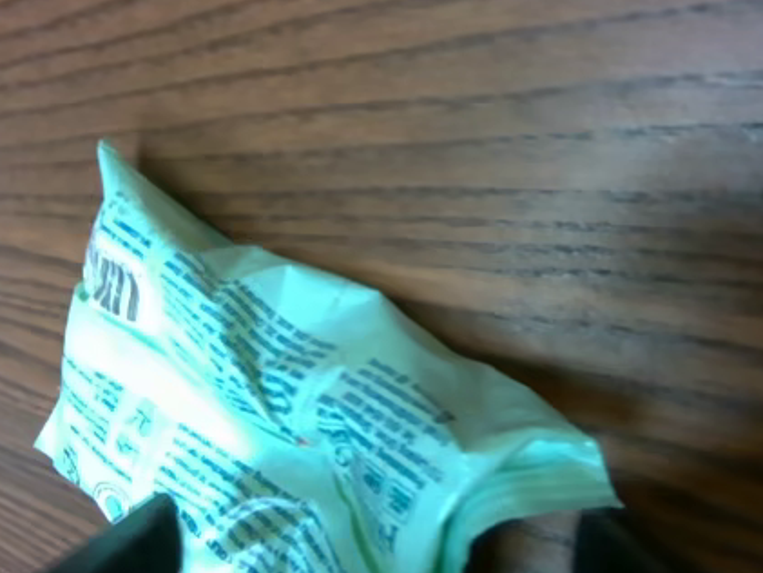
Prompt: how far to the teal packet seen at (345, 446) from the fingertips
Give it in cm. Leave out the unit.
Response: 1.4

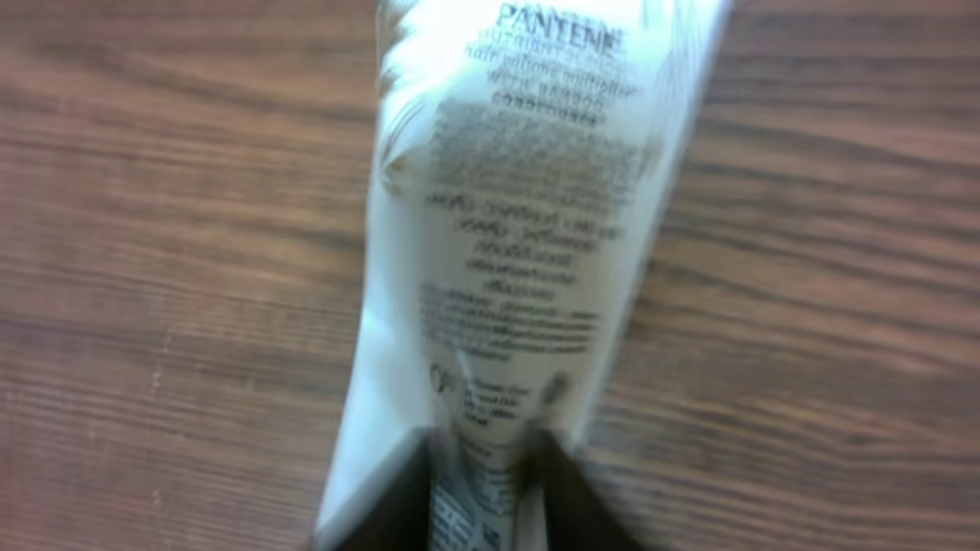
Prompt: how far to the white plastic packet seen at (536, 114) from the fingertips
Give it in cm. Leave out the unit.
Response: 7.1

